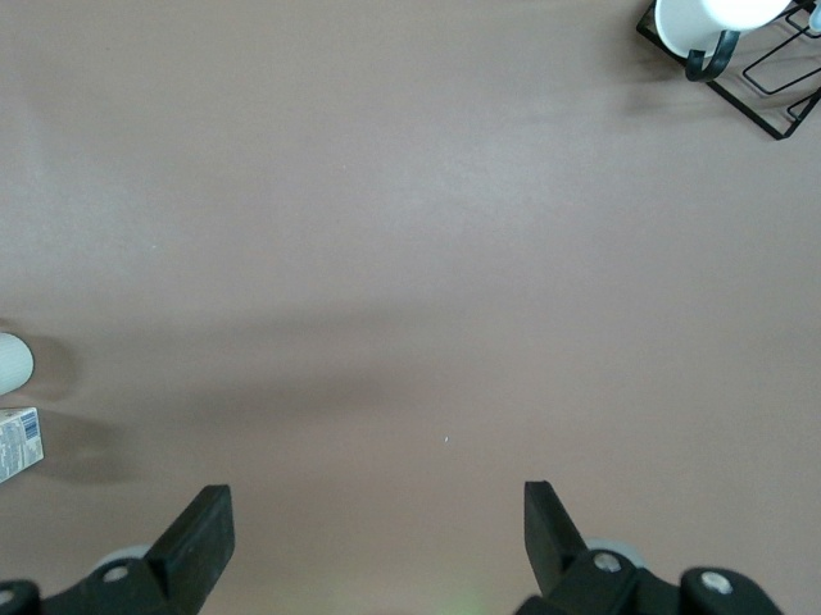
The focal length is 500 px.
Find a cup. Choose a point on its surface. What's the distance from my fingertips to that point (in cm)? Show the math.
Where the fingertips would meet: at (381, 490), depth ~ 16.4 cm
Cup: at (16, 355), depth ~ 59.5 cm
Forward = object depth - fingertip depth = 59.5 - 16.4 = 43.1 cm
Right of the fingertips ~ -47.0 cm
Down from the fingertips ~ -0.4 cm
Total distance = sqrt(forward**2 + right**2 + down**2) = sqrt(43.1**2 + (-47.0)**2 + (-0.4)**2) = 63.8 cm
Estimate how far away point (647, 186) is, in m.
0.597
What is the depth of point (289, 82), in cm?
57.8
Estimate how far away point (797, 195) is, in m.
0.598
